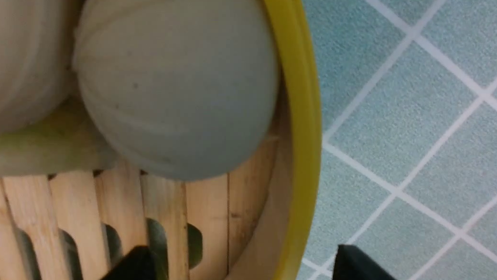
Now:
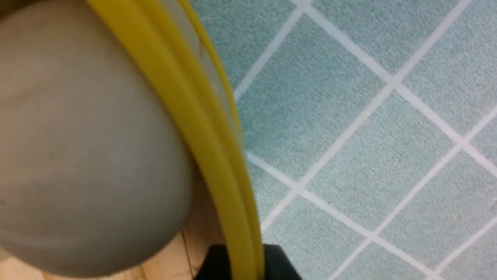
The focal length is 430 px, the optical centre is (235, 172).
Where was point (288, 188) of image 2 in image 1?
hidden
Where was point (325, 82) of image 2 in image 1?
[345, 34]
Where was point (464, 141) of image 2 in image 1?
[486, 93]
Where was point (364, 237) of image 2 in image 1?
[389, 192]
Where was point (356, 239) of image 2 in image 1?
[381, 194]
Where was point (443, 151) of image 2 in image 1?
[465, 103]
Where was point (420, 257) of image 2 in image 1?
[446, 214]
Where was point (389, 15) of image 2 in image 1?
out of view
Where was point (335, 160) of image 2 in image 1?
[357, 113]
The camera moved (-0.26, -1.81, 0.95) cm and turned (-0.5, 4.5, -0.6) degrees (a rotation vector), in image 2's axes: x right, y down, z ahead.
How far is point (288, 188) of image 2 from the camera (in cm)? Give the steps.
Same point in image 1: hidden, so can't triangulate
Depth: about 15.2 cm
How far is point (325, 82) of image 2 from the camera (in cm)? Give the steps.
Same point in image 1: (345, 34)
Lens distortion: small
Corrected for the turn = (345, 34) rotated by (0.5, -4.5, 0.6) degrees = (311, 33)
Shift in y = 33 - 82 = -49 px
Pixels from centre = 33 - 172 = -139 px
Depth = (focal length * move down - pixels from centre * move ahead) / shift = (430 * (-1.81) - (-139) * 0.95) / (-49) = (-778.3 - (-132.05)) / (-49) = -646.25 / (-49) = 13.2 cm
